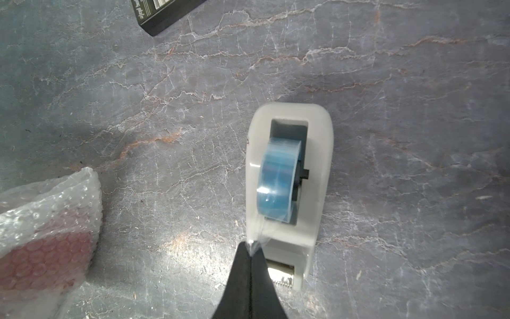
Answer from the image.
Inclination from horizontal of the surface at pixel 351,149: 0°
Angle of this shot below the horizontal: 77°
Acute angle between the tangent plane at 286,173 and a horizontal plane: 4°
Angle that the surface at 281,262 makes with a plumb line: 18°
